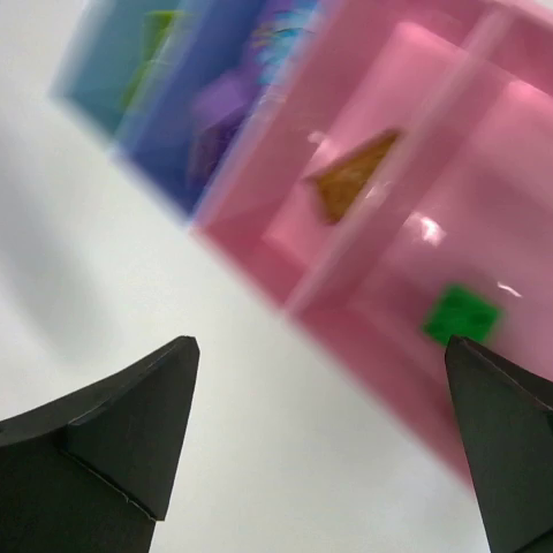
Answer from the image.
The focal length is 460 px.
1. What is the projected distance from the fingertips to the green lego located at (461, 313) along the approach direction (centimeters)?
6 centimeters.
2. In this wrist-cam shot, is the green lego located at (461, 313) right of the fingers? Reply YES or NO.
YES.
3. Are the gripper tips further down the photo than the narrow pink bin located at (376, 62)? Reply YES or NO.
YES.
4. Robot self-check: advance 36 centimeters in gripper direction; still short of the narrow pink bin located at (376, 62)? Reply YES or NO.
NO.
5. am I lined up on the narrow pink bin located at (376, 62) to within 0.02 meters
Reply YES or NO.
NO.
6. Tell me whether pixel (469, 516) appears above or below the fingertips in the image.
Below.
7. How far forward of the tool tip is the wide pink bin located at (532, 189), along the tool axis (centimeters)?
11 centimeters.
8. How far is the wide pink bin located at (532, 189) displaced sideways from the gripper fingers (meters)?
Right 0.11 meters.
